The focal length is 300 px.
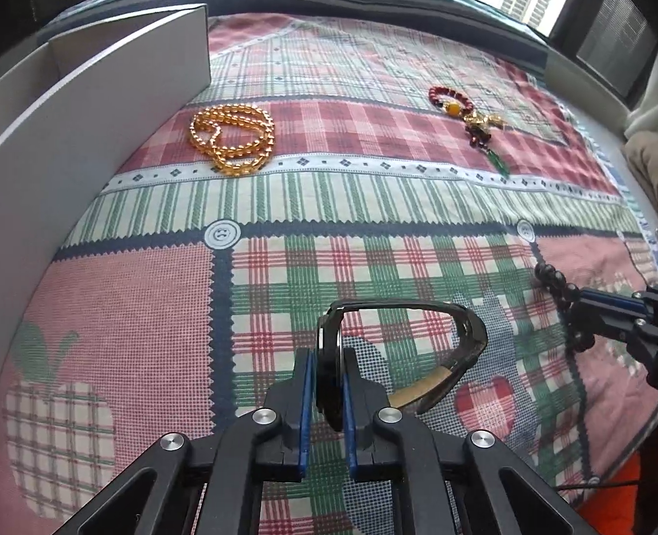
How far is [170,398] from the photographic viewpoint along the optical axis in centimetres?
12.6

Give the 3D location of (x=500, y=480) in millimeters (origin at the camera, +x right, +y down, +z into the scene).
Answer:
(41, 49, 49)

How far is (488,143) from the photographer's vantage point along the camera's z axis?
0.28 meters

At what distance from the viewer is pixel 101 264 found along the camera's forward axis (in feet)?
0.51

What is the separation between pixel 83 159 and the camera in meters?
0.15

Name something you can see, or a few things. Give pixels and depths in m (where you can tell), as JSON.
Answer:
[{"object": "black wristwatch", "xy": [403, 342], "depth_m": 0.161}, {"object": "patchwork cloth", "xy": [130, 309], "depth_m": 0.145}, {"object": "grey board", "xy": [33, 176]}]

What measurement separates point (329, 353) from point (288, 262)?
0.07m

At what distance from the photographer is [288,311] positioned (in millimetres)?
160

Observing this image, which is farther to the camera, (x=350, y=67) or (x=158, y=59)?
(x=350, y=67)

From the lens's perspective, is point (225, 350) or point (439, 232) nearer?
point (225, 350)

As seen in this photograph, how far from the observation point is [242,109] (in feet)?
0.79

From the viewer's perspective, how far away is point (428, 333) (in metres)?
0.16

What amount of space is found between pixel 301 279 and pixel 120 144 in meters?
0.19

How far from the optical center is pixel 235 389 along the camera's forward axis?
13.5 centimetres

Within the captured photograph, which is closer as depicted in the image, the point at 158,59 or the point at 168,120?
the point at 158,59

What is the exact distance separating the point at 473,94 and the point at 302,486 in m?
0.47

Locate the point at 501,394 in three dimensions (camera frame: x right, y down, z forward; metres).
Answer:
(0.107, 0.076, 0.151)

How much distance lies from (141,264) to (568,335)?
309 millimetres
